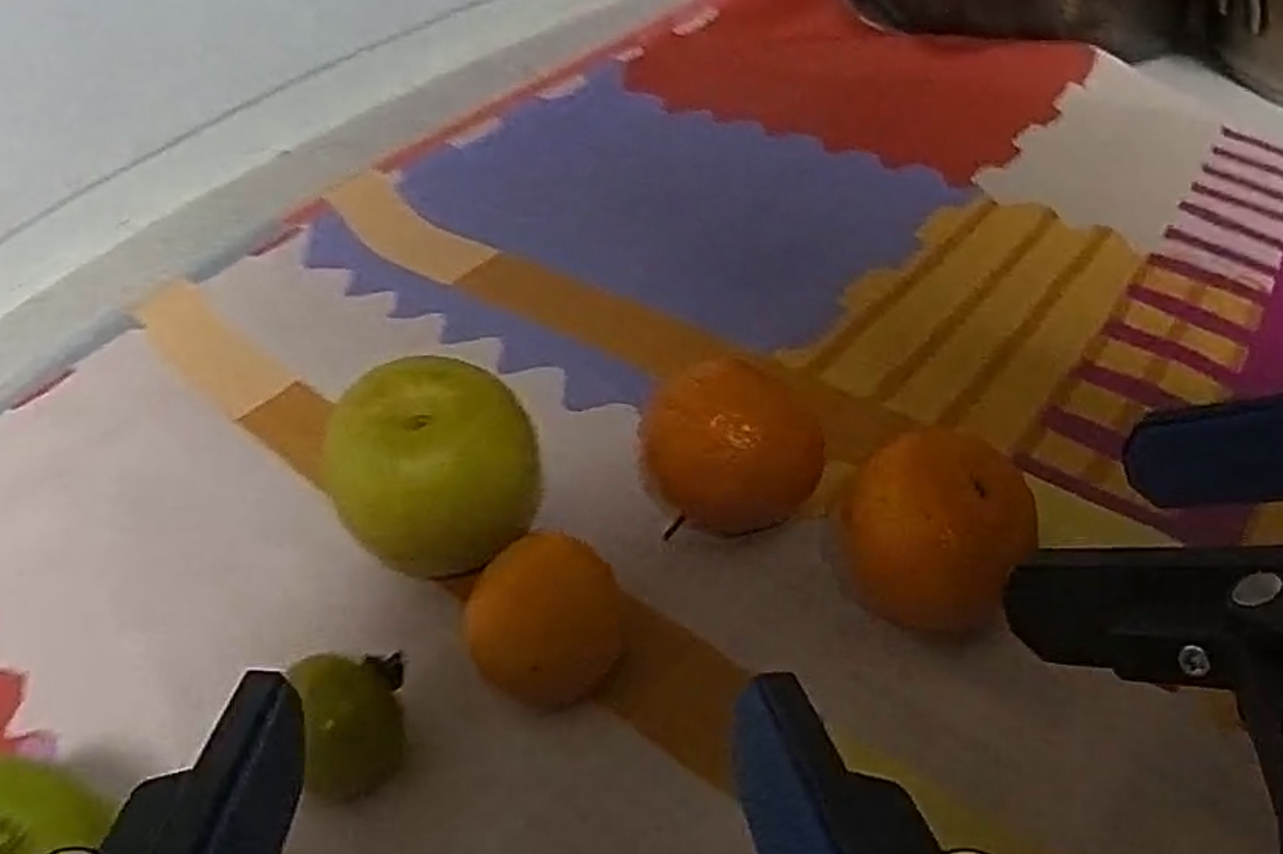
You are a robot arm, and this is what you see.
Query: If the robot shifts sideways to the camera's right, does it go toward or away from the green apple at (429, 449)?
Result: away from
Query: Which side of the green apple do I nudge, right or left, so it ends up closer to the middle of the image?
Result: left
